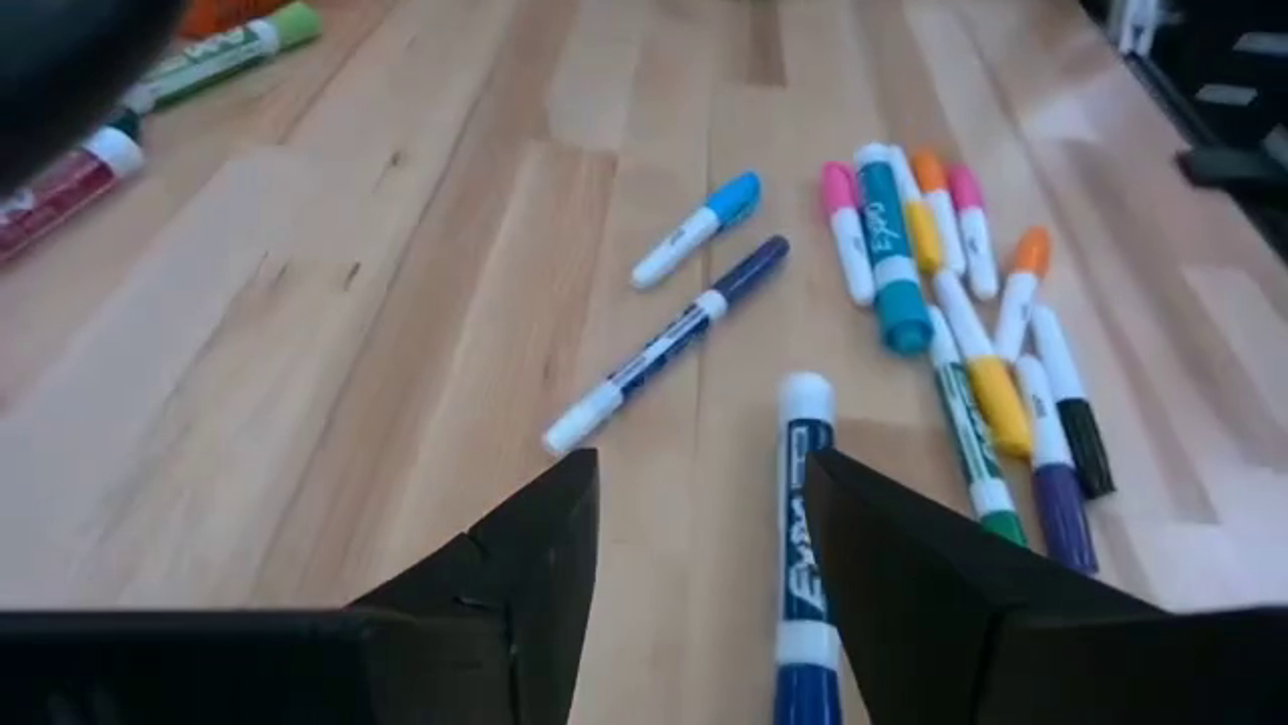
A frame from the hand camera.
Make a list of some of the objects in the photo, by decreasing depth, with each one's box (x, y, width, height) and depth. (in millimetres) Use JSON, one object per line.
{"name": "green marker", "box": [123, 2, 197, 113], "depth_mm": 320}
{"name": "orange marker", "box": [912, 149, 54, 127], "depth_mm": 313}
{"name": "pink marker", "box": [948, 165, 50, 135], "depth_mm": 298}
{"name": "pink marker", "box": [821, 161, 54, 145], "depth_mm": 296}
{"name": "teal marker", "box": [107, 107, 36, 36], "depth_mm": 289}
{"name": "blue marker", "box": [632, 171, 129, 119], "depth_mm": 283}
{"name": "yellow marker", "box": [890, 145, 54, 129], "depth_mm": 278}
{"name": "orange marker", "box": [994, 226, 57, 136], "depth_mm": 276}
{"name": "red marker", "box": [0, 115, 145, 147], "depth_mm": 261}
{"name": "blue marker", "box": [855, 143, 77, 213], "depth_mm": 247}
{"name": "yellow marker", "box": [934, 270, 98, 187], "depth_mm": 227}
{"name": "black marker", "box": [1030, 304, 85, 195], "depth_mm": 222}
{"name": "blue marker", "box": [543, 236, 246, 219], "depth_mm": 221}
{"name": "purple marker", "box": [1016, 354, 83, 220], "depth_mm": 208}
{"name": "green marker", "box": [928, 306, 98, 240], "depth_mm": 202}
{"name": "blue marker", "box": [775, 373, 66, 352], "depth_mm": 169}

